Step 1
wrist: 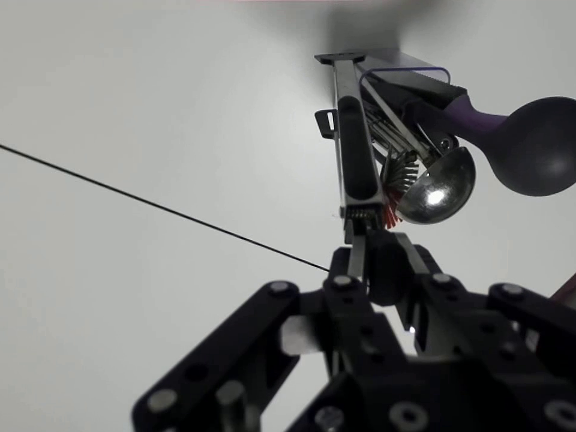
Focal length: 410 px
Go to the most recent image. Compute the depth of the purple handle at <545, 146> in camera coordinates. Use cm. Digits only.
35.4
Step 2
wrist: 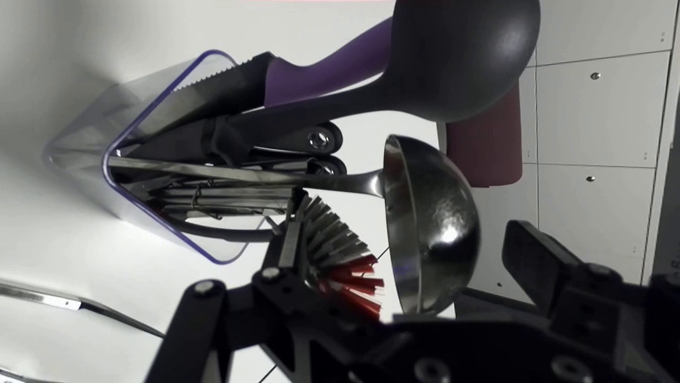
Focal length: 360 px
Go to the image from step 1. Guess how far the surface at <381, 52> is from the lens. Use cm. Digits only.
58.2
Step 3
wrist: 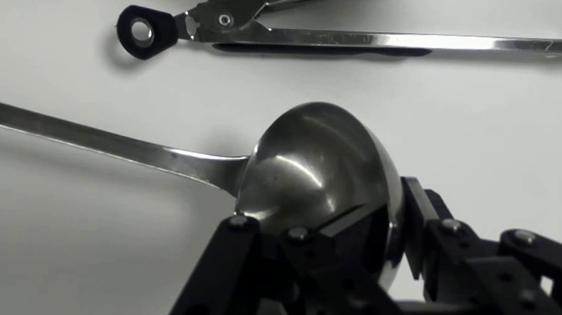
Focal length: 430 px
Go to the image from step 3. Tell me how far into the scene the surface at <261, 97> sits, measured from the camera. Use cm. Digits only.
24.6
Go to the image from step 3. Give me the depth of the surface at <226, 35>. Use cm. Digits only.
22.2
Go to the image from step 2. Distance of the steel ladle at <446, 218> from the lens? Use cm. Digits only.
14.2
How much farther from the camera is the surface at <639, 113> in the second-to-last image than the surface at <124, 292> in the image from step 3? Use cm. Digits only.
94.8
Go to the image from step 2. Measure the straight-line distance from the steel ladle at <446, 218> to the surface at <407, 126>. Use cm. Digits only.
58.7
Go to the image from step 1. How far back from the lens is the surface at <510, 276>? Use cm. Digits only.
83.6
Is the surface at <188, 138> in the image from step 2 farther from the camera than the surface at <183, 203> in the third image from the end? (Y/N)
N.
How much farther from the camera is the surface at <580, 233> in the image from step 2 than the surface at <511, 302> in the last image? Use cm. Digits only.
141.7
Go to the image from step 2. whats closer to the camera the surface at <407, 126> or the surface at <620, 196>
surface at <407, 126>
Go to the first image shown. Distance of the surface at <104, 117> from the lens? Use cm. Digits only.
60.5
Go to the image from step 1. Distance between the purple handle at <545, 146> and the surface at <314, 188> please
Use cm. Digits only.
38.5
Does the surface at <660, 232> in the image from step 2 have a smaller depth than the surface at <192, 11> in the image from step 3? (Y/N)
N.
